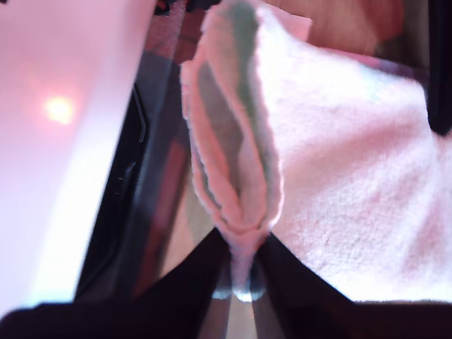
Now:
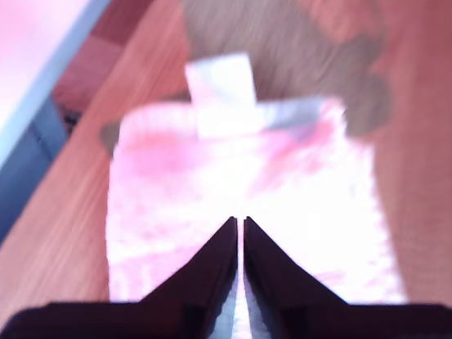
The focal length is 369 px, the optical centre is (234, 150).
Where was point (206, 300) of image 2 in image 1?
on the gripper
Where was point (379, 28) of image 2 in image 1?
out of view
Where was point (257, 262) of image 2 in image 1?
on the gripper
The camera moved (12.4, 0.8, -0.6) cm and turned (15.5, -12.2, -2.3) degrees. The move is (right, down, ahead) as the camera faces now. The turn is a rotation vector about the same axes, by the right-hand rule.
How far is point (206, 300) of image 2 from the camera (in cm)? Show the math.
In image 1: it moves with the camera, so can't triangulate
Depth: about 7.7 cm
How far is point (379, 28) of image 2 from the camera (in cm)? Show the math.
In image 1: out of view, so can't triangulate
Depth: about 26.1 cm
